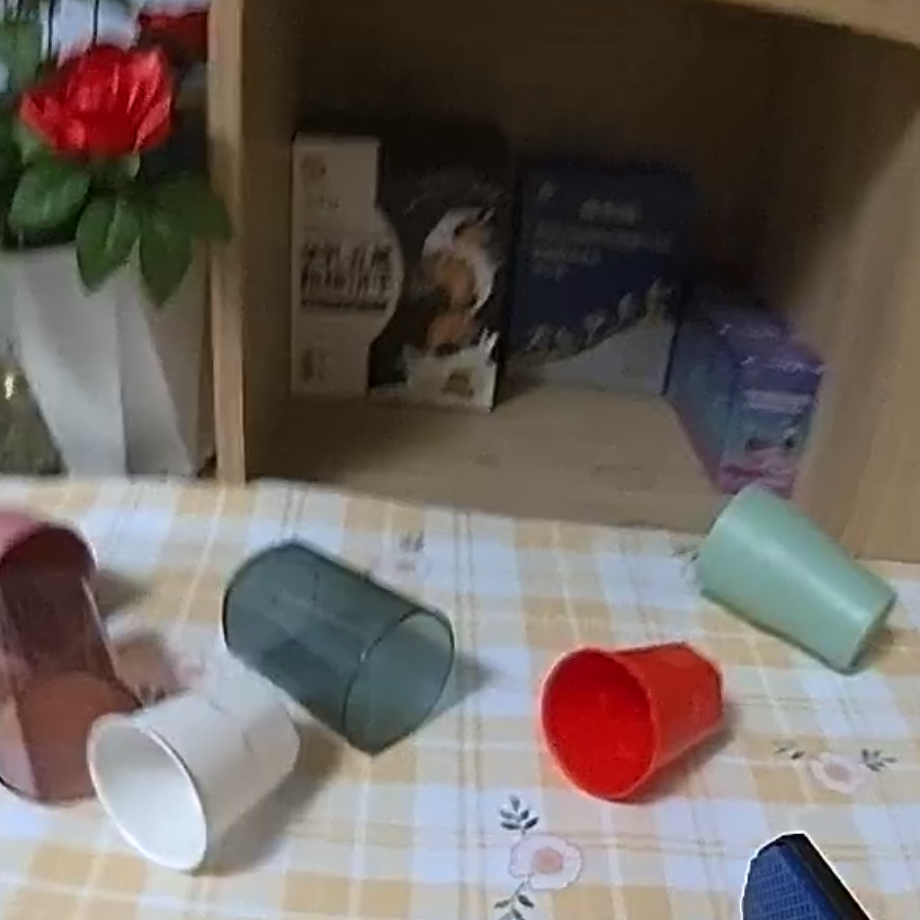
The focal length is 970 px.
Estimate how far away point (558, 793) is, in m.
0.426
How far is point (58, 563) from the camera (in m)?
0.476
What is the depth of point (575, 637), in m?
0.526
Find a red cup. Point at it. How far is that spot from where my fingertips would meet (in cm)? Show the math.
Where the fingertips would meet: pixel (365, 868), depth ≈ 12.9 cm
Red cup: pixel (605, 707), depth ≈ 44.4 cm
Forward = object depth − fingertip depth = 44.4 − 12.9 = 31.5 cm
Right of the fingertips ≈ 11.5 cm
Down from the fingertips ≈ 1.3 cm
Distance = √(forward² + right² + down²) = √(31.5² + 11.5² + 1.3²) = 33.6 cm
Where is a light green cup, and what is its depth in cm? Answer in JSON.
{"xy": [770, 566], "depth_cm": 50.8}
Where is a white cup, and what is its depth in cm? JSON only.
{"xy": [204, 757], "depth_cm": 36.2}
